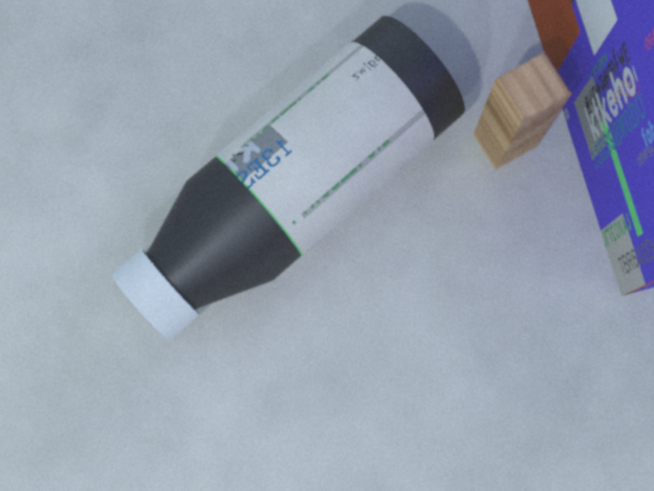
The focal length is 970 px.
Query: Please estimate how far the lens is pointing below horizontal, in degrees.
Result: 79
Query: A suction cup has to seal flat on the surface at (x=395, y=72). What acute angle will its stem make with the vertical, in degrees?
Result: 3
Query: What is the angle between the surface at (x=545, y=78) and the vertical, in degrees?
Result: 90
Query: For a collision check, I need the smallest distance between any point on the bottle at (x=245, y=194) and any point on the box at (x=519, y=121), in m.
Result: 0.006
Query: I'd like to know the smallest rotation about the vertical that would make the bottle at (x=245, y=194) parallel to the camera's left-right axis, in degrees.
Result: 41
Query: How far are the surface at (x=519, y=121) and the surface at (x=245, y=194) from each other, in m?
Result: 0.091
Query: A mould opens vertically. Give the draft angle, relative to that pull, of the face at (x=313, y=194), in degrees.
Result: 54
